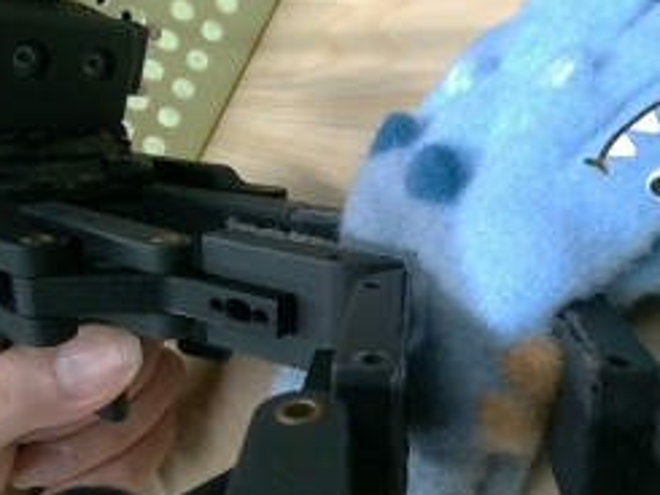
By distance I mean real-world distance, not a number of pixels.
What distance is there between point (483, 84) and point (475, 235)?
0.105 ft

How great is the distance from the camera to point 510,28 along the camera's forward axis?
0.114 meters

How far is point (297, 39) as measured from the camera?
26.9 cm

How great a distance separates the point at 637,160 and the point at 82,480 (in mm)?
181

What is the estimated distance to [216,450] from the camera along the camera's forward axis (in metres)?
0.196

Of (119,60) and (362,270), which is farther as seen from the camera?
(119,60)

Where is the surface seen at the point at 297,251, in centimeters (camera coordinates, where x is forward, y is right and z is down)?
(10.4, -0.5, 0.1)

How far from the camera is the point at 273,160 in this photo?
243 millimetres

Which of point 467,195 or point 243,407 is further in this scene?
point 243,407

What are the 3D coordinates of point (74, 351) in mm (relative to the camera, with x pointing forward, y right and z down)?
(141, -58, 24)

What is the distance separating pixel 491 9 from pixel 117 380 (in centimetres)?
14.4

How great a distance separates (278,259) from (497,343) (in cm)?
4.3

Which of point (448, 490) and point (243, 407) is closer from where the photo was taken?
point (448, 490)

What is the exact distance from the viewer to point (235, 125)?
285 mm

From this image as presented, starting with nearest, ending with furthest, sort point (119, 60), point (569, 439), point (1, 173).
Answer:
point (569, 439) < point (1, 173) < point (119, 60)

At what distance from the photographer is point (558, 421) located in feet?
0.262

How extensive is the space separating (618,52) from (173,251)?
3.63 inches

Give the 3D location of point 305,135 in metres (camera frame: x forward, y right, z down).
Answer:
(0.230, -0.008, -0.043)

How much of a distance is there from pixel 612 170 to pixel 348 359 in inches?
1.85

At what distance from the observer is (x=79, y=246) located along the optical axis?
0.428 feet

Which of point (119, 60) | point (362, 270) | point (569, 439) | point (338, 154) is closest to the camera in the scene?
point (569, 439)

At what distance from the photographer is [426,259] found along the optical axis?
100mm

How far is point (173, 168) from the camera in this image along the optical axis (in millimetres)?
195
